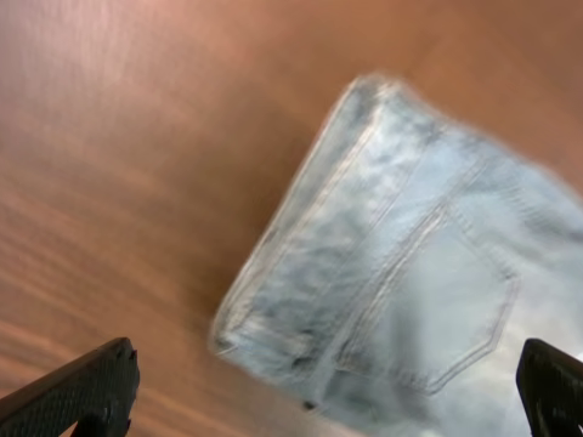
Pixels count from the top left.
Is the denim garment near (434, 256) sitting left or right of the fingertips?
Right, that's it.
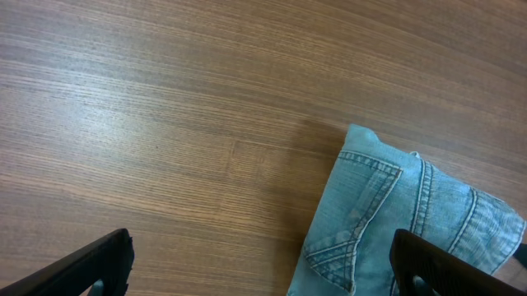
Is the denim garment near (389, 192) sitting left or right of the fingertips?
Right, that's it.
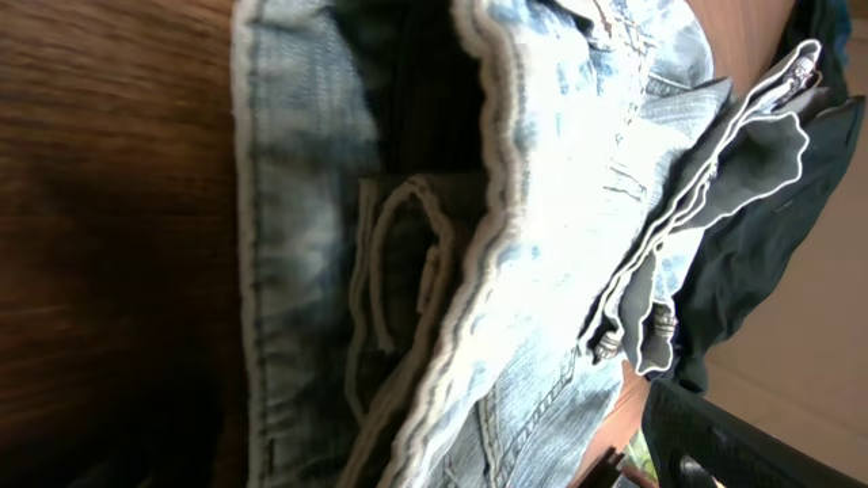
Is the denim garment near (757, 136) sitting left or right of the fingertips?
Right, that's it.
